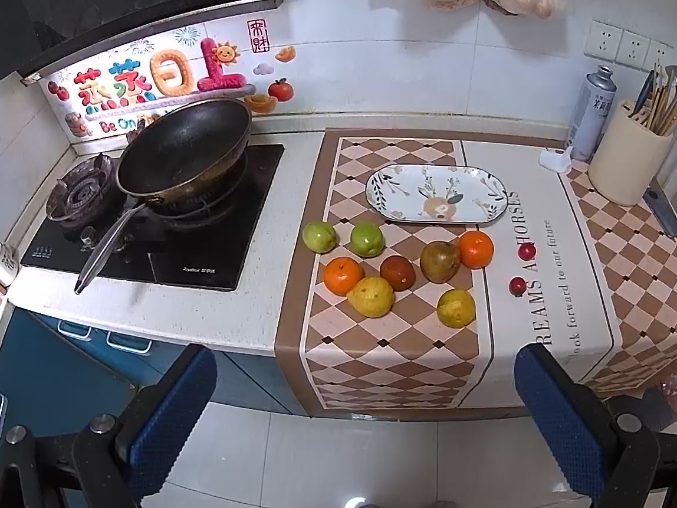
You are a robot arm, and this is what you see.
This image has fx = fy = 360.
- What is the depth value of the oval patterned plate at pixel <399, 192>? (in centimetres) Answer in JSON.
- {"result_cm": 70.9}
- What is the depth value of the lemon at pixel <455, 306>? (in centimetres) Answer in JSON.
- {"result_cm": 50.3}
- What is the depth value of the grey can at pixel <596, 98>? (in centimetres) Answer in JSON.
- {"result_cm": 64.1}
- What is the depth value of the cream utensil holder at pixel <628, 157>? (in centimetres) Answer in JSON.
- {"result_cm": 59.5}
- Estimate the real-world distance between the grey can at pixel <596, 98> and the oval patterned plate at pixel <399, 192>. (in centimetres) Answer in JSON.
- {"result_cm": 50.5}
